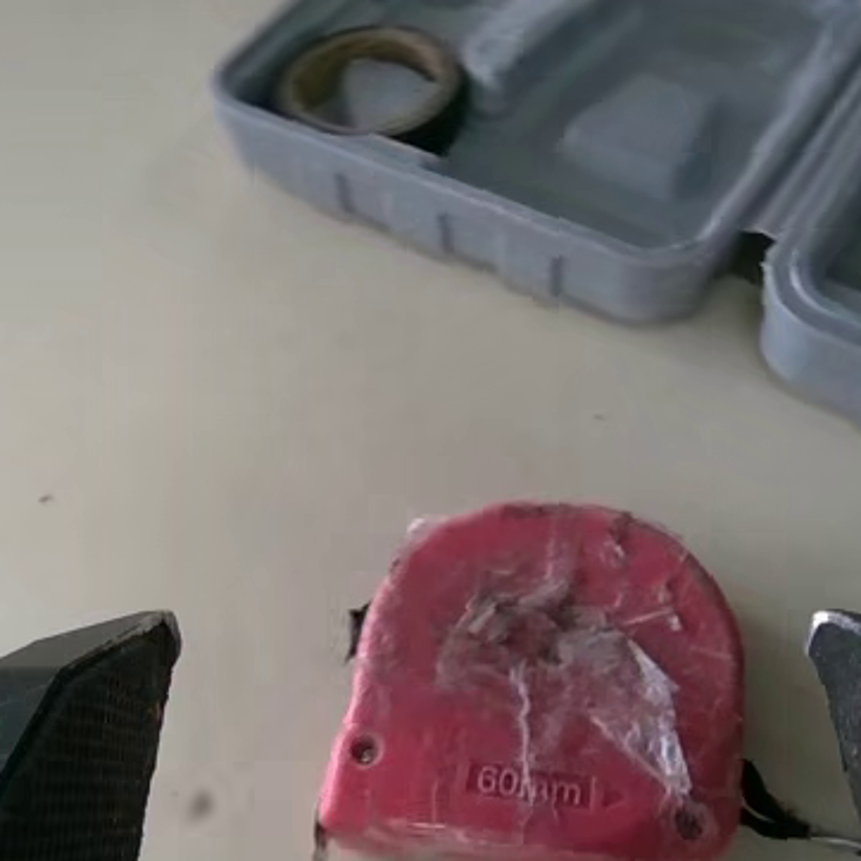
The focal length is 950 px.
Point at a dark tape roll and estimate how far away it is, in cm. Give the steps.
Position in the image: (315, 77)
Opposite edges: (289, 65), (467, 99)
Span in the image = √((467 − 289)² + (99 − 65)²) = 181 px
Real span ≈ 4.1 cm
Distance = focal length × real span / span in the image = 950 × 4.1 / 181 = 21.5 cm
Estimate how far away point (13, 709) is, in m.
0.07
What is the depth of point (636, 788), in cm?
12.4
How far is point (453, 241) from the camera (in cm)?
19.1
